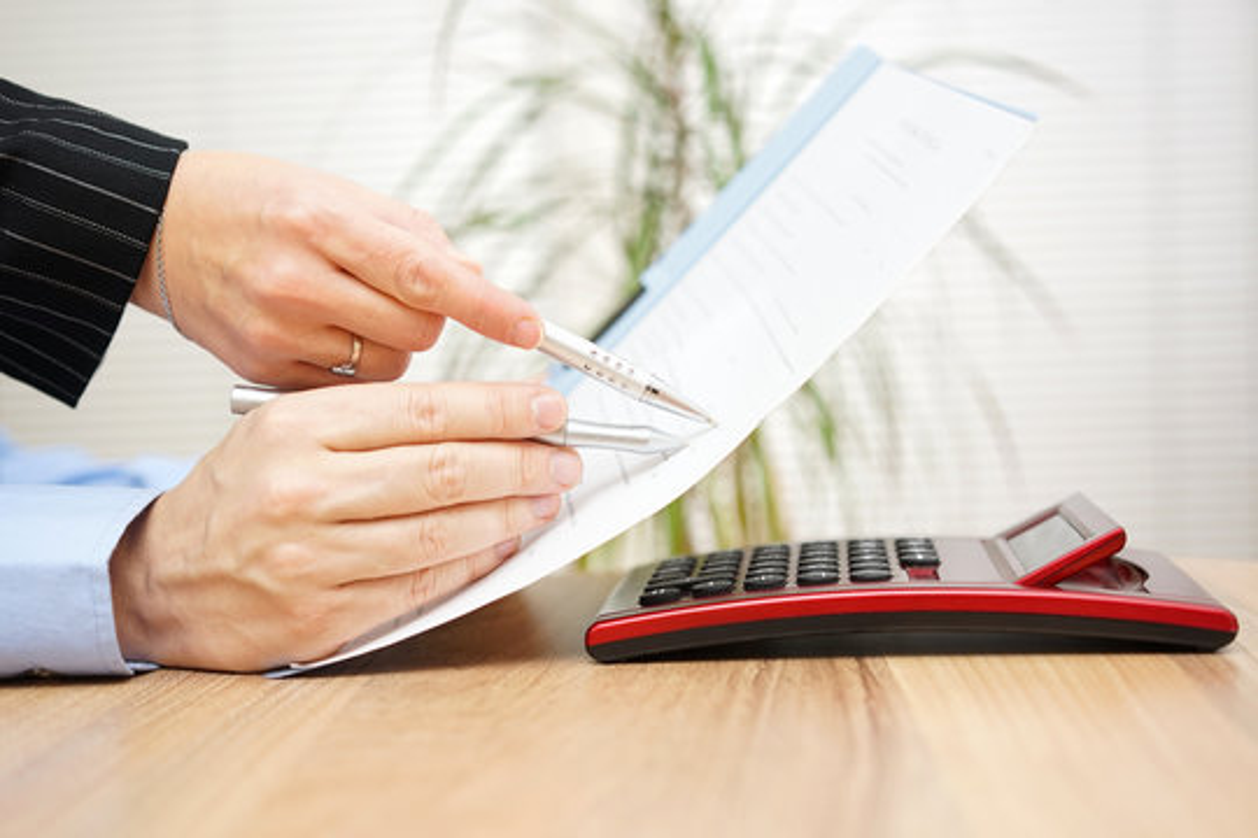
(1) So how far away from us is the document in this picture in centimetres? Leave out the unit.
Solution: 57.5
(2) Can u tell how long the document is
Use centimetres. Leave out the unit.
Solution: 28.0
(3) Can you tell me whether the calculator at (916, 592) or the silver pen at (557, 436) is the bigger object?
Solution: calculator
